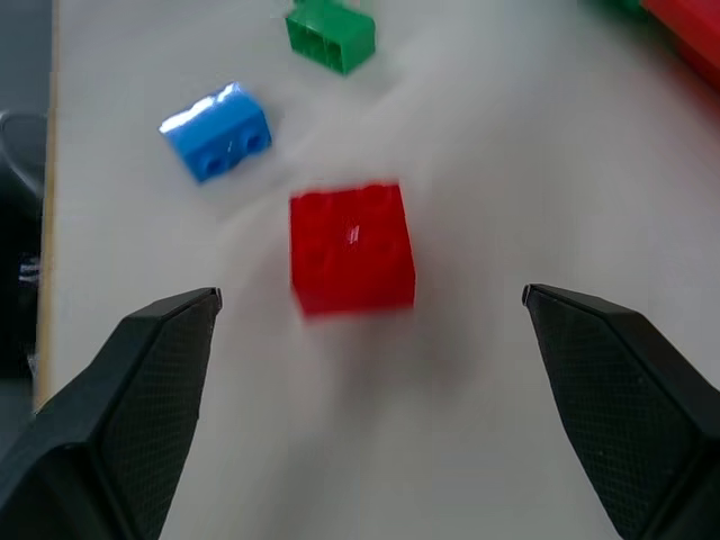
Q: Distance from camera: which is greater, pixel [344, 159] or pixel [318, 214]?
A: Pixel [344, 159].
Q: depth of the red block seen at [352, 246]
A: 12.0 cm.
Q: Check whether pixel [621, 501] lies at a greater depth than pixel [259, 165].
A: Nope.
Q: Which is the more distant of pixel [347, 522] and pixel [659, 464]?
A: Pixel [347, 522].
